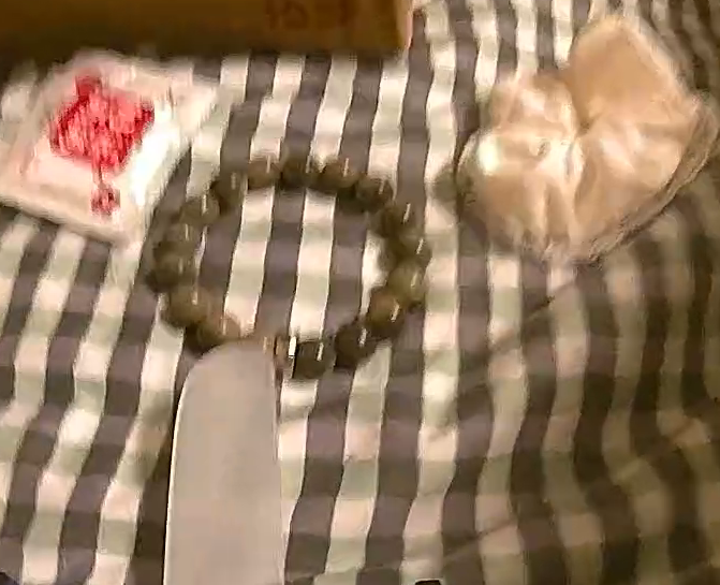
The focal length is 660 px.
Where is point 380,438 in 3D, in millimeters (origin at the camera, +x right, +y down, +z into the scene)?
(5, 35, 158)

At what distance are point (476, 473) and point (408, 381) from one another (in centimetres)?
3.1

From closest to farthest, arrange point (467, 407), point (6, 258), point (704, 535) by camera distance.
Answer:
point (704, 535), point (467, 407), point (6, 258)

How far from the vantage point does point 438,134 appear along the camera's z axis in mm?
222

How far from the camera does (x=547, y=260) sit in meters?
0.197

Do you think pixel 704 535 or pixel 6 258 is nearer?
pixel 704 535

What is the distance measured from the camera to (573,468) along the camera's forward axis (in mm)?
158

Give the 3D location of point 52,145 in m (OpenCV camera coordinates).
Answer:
(-0.098, -0.052, 0.198)

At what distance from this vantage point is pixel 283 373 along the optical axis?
173 mm

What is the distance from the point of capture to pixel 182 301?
178 mm

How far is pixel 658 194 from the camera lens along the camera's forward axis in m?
0.190

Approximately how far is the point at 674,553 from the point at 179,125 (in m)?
0.187

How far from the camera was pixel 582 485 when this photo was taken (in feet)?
0.502

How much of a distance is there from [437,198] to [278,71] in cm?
7.6

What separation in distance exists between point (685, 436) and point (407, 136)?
0.127m

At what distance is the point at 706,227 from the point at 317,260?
12.1cm

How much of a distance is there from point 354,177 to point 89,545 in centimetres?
13.3

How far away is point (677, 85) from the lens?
0.639ft

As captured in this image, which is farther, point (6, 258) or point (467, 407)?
point (6, 258)

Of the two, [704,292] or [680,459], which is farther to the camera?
[704,292]

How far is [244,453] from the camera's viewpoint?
0.495 ft

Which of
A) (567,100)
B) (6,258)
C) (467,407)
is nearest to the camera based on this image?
(467,407)

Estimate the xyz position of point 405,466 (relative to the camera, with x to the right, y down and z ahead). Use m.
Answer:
(0.011, 0.041, 0.154)
